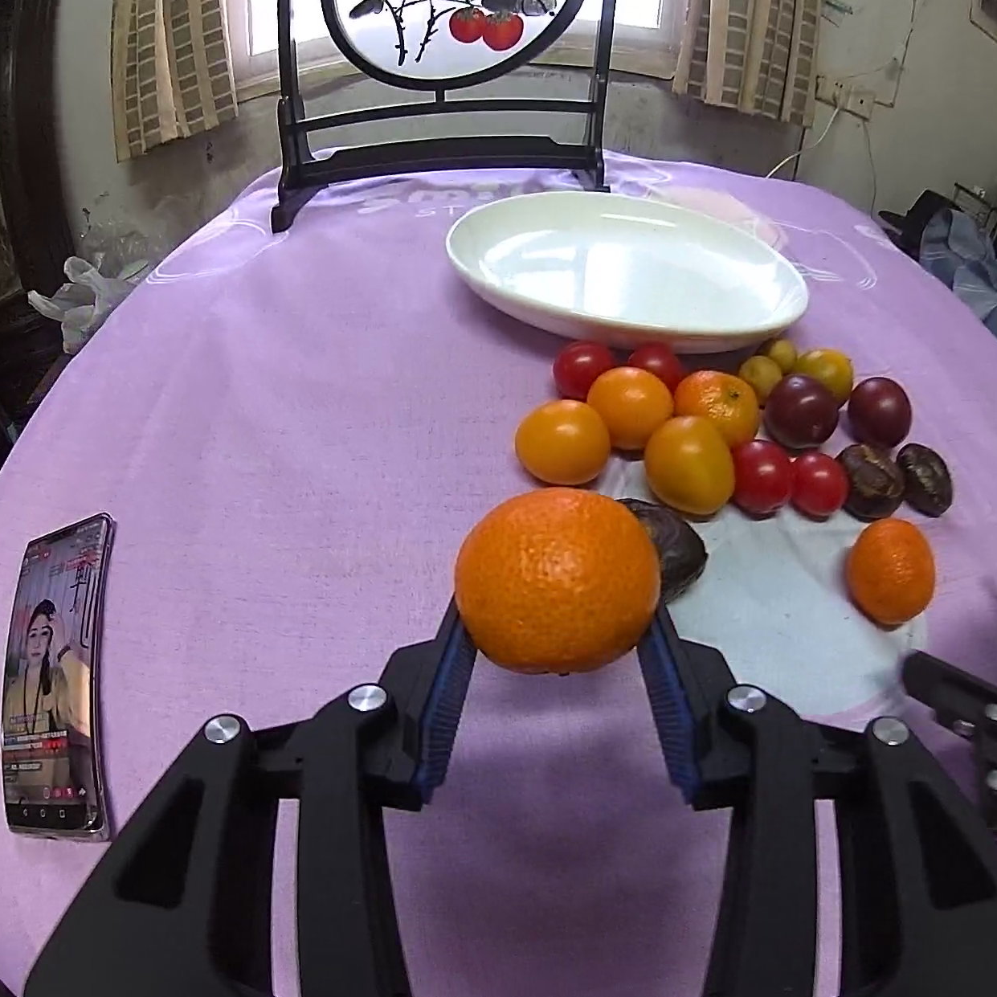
width (the tangerine seen at (x=560, y=573)) (mm): 43
